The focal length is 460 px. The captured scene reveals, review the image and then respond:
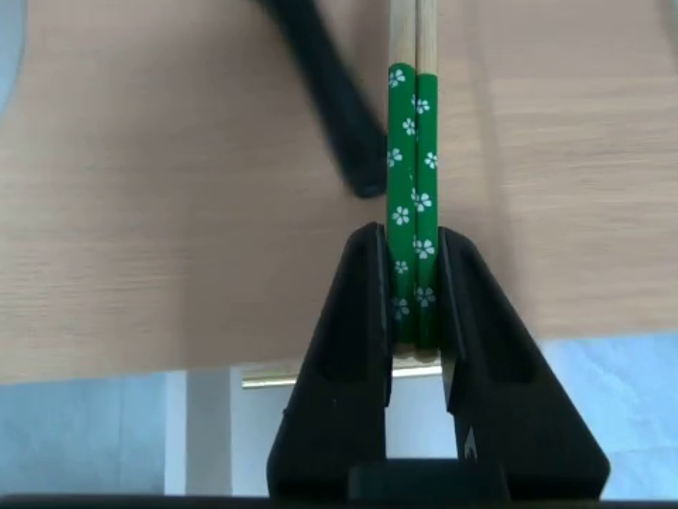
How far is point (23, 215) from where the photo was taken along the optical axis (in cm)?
19.7

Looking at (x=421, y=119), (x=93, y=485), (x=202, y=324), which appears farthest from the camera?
(x=93, y=485)

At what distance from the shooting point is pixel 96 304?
0.619 ft

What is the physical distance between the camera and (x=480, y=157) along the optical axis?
7.66 inches

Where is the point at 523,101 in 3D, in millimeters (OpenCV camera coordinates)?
(83, -69, 201)

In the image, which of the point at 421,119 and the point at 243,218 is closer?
the point at 421,119

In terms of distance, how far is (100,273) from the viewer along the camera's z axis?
0.627 feet

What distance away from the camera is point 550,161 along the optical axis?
0.19m

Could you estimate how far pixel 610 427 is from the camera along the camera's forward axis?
0.88 meters

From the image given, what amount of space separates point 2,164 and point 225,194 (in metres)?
0.09

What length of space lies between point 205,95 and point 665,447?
3.489 ft

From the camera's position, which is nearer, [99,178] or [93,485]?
[99,178]

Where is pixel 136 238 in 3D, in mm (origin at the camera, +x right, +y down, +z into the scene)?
(-82, -7, 194)

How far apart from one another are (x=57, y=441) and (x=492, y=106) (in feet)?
3.42

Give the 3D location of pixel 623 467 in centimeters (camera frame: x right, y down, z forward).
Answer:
(56.2, 42.1, 86.4)

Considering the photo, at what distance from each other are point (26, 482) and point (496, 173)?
108.3 centimetres

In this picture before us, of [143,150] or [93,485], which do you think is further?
[93,485]

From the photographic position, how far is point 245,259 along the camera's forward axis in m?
0.19

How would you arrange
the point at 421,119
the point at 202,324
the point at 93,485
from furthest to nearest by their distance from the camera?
the point at 93,485, the point at 202,324, the point at 421,119

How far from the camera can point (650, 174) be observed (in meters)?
0.19

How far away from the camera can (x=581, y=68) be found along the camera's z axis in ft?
0.66

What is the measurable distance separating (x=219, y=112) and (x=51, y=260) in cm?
9.1

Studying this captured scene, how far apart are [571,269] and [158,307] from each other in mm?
167
